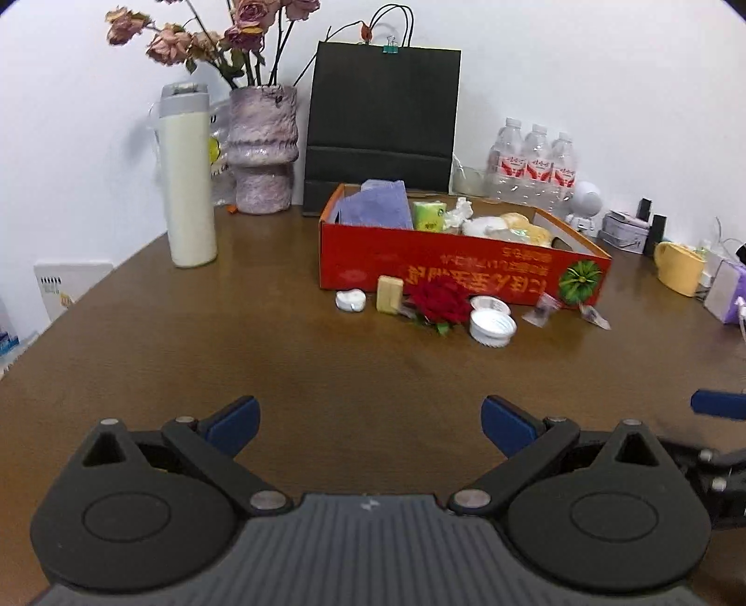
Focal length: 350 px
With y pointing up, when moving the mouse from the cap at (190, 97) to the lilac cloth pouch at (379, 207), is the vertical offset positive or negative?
negative
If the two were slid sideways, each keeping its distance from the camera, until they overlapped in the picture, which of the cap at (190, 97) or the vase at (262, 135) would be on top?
the cap
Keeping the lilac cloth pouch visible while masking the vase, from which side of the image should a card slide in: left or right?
left
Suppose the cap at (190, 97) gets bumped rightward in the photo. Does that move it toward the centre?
yes
